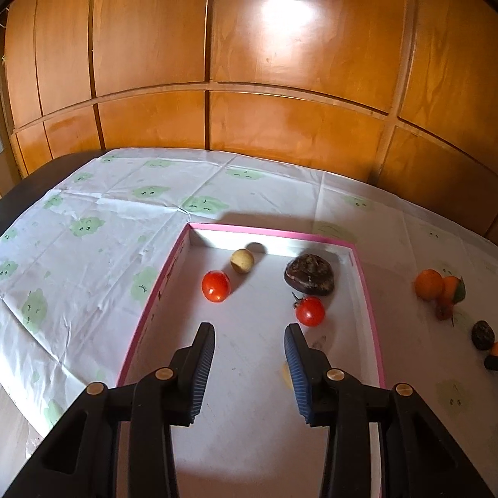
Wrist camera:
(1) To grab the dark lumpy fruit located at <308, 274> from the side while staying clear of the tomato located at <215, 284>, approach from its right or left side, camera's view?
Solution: right
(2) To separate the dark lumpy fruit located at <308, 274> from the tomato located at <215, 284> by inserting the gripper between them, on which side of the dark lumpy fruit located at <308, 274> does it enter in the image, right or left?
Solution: left
